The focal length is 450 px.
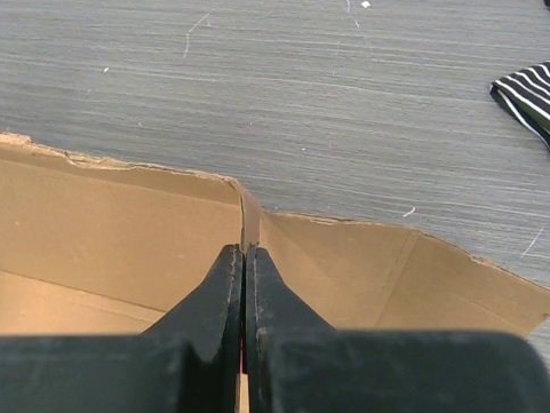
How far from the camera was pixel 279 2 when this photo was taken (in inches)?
17.39

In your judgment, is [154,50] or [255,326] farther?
[154,50]

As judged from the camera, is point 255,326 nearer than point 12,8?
Yes

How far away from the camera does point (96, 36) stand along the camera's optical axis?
449mm

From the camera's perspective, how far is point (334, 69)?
41.3 centimetres

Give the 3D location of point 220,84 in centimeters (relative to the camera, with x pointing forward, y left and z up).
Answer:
(41.9, 5.2, 11.5)

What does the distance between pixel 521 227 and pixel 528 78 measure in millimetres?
126

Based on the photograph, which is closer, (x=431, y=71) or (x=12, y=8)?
(x=431, y=71)

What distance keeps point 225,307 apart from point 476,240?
0.310m

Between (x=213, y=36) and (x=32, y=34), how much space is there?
19.9cm

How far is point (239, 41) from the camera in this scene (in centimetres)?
43.1

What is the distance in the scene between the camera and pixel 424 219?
1.192 ft

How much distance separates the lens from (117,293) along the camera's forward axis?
1.140 ft

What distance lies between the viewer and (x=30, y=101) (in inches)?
16.97

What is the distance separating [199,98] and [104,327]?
218 mm

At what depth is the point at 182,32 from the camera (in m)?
0.441

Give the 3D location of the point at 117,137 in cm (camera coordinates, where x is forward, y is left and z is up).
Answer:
(41.0, 14.7, 6.4)

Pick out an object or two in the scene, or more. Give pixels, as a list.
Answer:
- paper box (61,217)
